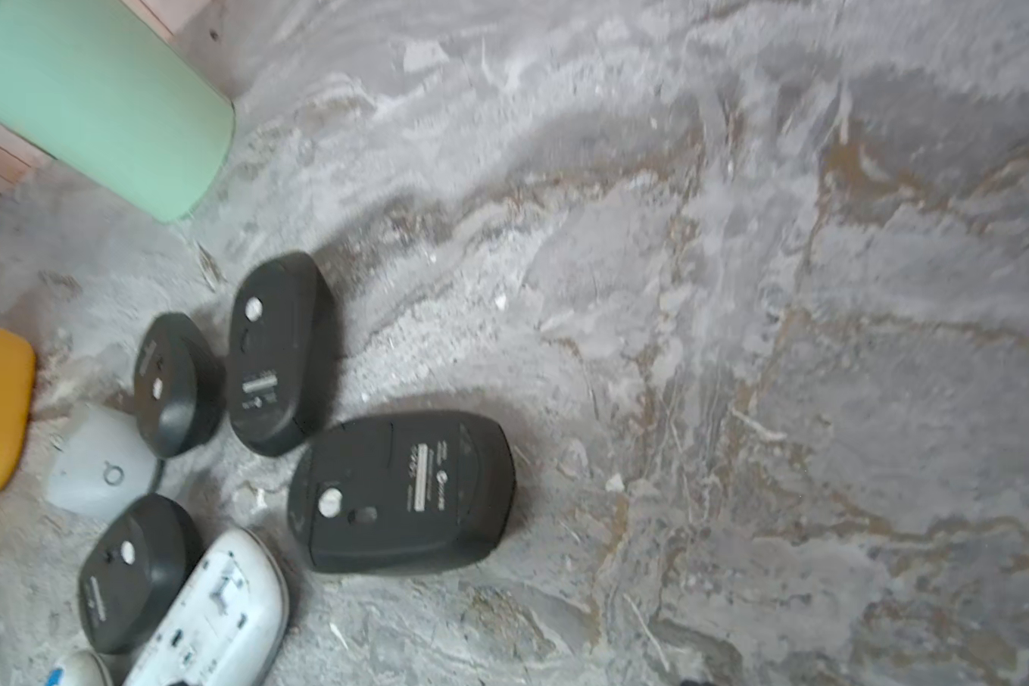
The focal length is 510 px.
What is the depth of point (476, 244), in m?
0.23
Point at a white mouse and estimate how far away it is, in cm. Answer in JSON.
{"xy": [210, 625], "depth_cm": 22.7}
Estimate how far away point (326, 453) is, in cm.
20.8
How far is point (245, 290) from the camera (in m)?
0.27
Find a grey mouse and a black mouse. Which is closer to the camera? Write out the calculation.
Grey mouse: at (100, 469), depth ≈ 30.2 cm
Black mouse: at (403, 492), depth ≈ 18.6 cm
Depths: 18.6 < 30.2
Closer to the camera: black mouse
